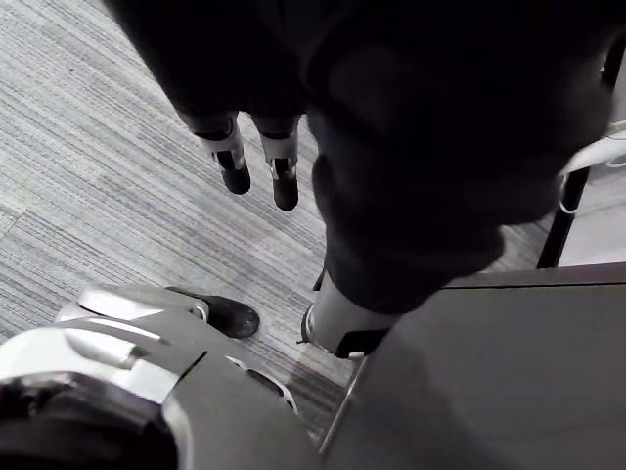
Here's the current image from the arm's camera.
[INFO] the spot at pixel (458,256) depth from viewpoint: 3 in
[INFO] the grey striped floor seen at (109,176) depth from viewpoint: 21 in
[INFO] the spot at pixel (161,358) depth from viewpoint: 5 in
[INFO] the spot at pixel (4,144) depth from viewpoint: 20 in
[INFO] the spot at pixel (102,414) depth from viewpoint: 4 in
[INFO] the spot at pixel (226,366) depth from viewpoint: 6 in
